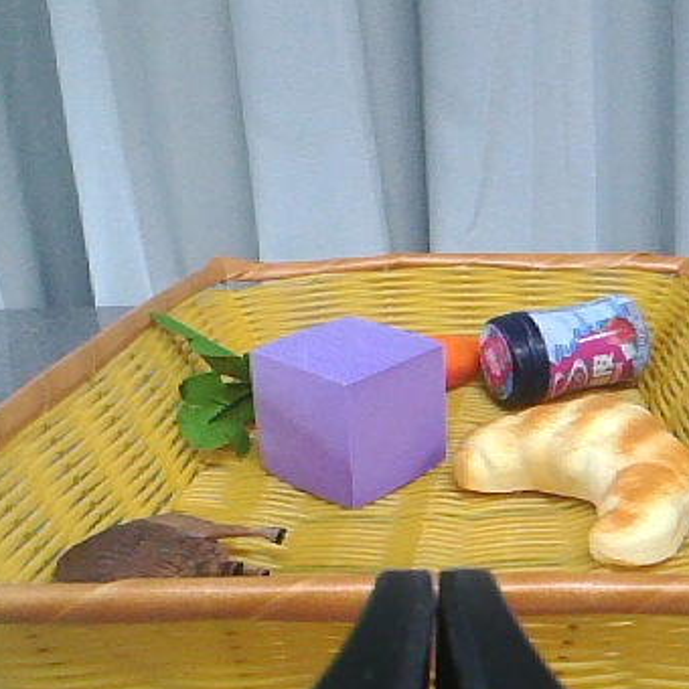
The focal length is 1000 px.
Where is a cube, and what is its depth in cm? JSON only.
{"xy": [349, 390], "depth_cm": 38.5}
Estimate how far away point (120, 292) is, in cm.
73.1
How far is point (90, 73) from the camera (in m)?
0.669
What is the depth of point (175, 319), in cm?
46.1
